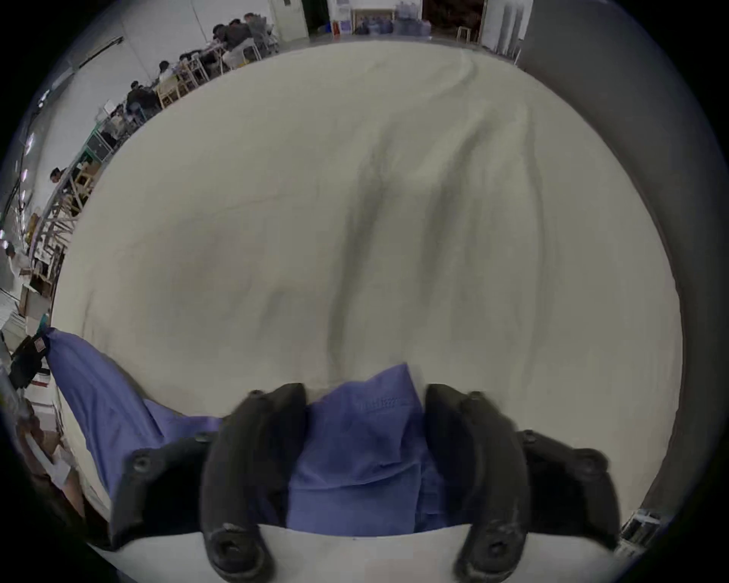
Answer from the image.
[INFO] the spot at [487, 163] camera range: 175 millimeters.
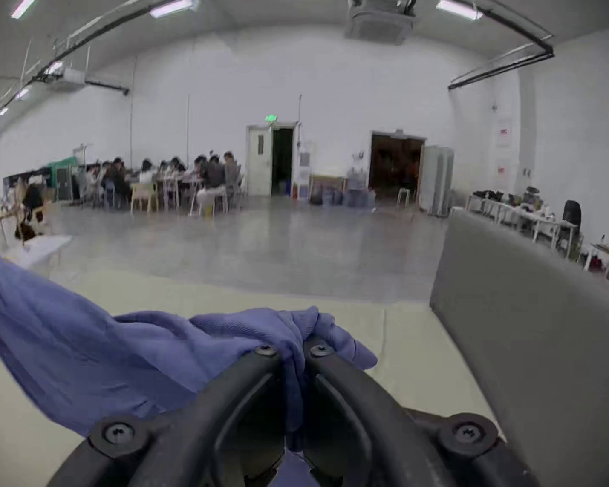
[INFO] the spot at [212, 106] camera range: 6103 millimeters.
